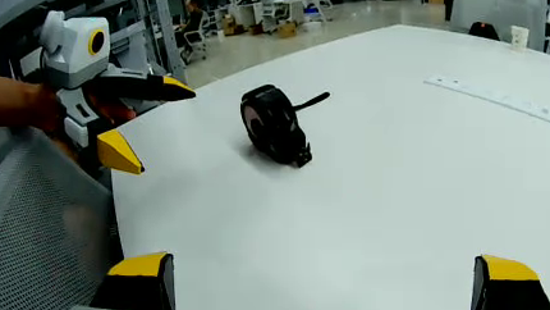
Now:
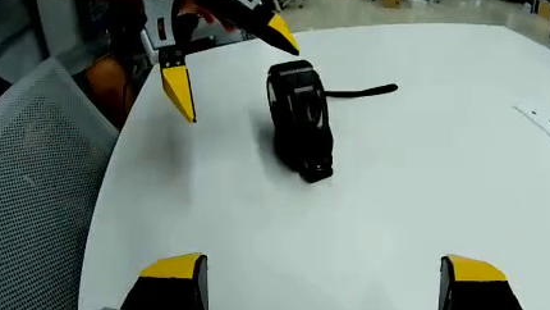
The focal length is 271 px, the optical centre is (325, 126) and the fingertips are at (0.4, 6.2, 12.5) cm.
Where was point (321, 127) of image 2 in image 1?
[294, 128]
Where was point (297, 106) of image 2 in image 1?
[277, 114]
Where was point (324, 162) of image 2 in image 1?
[304, 150]
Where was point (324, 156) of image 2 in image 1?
[303, 147]
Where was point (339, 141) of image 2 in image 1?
[305, 139]
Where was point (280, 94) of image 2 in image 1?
[261, 110]
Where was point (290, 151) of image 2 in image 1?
[280, 148]
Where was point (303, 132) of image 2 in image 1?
[285, 132]
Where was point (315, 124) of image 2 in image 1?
[290, 127]
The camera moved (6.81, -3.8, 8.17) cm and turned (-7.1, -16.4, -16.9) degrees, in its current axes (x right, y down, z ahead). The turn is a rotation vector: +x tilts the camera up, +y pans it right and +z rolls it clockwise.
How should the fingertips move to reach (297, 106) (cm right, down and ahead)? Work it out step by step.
In image 1: (277, 114)
Lens distortion: small
With the camera's turn undone = (277, 114) rotated by (7.1, 16.4, 16.9) degrees = (365, 78)
Parallax in x = 365 - 297 = 68 px
Pixels from centre = 365 - 325 = 40 px
Depth = (focal length × move right - pixels from centre × move ahead) / parallax = (271 × 6.81 - 40 × 8.17) / 68 = (1845.51 - 326.8) / 68 = 1518.71 / 68 = 22.3 cm
Right of the camera = (x - centre x) × depth / focal length = (297 - 325) × 22.3 / 271 = -2.3 cm
Down from the camera = (y - centre y) × depth / focal length = (106 - 126) × 22.3 / 271 = -1.6 cm
From the fingertips = (right, down, depth) - fingertips = (-2.3, -1.6, 22.3) - (0.4, 6.2, 12.5) = (-2.7, -7.8, 9.8) cm
Would closing now pinch that exact spot? no
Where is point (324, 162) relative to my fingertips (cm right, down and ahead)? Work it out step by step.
In image 1: (304, 150)
Lens distortion: small
With the camera's turn undone = (304, 150) rotated by (7.1, 16.4, 16.9) degrees = (380, 121)
Parallax in x = 380 - 324 = 56 px
Pixels from centre = 380 - 325 = 55 px
Depth = (focal length × move right - pixels from centre × move ahead) / parallax = (271 × 6.81 - 55 × 8.17) / 56 = (1845.51 - 449.35) / 56 = 1396.16 / 56 = 24.9 cm
Right of the camera = (x - centre x) × depth / focal length = (324 - 325) × 24.9 / 271 = -0.1 cm
Down from the camera = (y - centre y) × depth / focal length = (162 - 126) × 24.9 / 271 = 3.3 cm
From the fingertips = (right, down, depth) - fingertips = (-0.1, 3.3, 24.9) - (0.4, 6.2, 12.5) = (-0.5, -2.9, 12.4) cm
Would closing now pinch that exact spot? no
